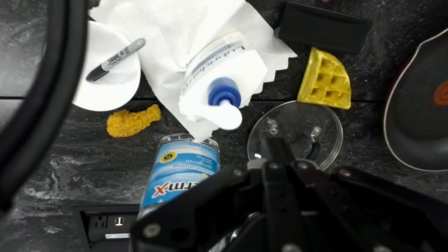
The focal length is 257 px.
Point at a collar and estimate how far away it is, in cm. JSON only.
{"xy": [224, 89], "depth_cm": 22.8}
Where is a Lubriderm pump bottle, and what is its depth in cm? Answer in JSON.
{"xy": [219, 66], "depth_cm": 23.9}
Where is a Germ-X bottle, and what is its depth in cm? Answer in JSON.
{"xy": [185, 164], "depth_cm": 35.3}
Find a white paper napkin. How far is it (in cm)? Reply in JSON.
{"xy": [168, 38], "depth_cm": 36.4}
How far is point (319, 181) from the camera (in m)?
0.11
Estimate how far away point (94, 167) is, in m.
0.45
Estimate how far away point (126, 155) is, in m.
0.45
